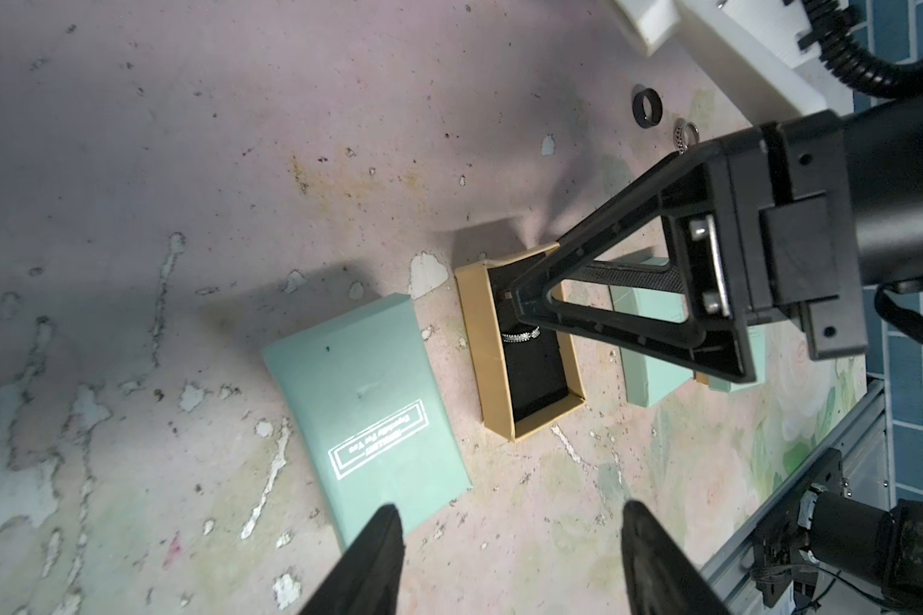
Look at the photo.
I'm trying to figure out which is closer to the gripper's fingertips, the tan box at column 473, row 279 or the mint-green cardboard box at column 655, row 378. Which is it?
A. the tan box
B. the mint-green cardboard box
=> A
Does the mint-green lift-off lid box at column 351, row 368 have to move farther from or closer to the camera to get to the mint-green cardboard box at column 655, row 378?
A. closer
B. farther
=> B
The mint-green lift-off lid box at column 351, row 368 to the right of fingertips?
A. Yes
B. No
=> B
